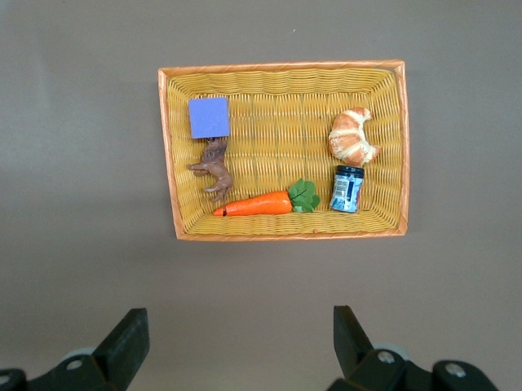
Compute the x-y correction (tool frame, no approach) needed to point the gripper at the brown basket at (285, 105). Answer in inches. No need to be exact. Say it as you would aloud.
right: two inches, up: seven inches
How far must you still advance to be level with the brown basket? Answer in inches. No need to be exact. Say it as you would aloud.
sixteen inches
